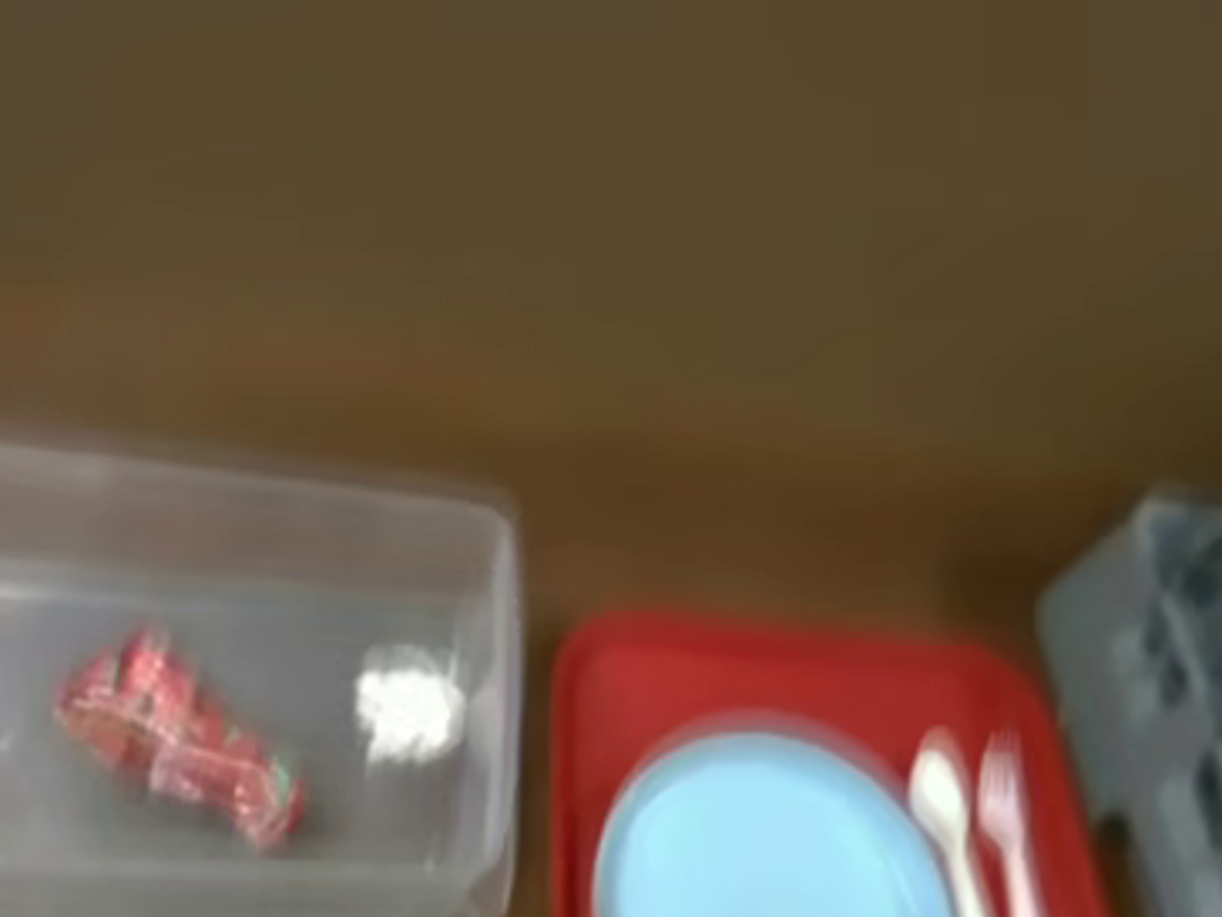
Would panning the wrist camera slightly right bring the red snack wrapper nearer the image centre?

no

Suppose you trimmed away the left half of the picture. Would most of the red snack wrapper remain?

no

